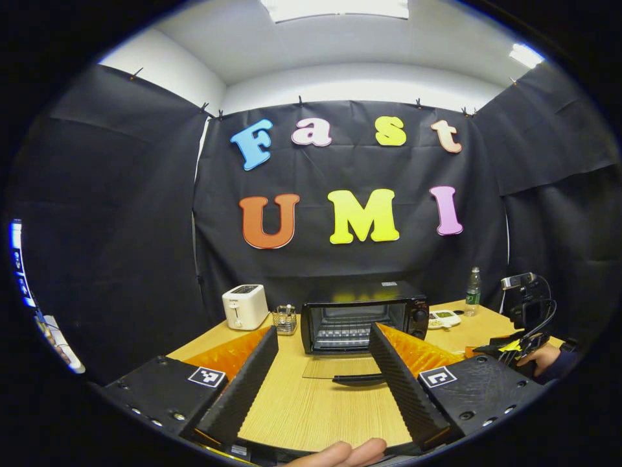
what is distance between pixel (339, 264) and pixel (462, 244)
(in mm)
About 632 mm, straight-line.
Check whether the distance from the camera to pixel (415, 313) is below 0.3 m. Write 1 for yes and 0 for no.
0
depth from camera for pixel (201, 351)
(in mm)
Looks like 444 mm.
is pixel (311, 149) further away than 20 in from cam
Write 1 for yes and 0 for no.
1
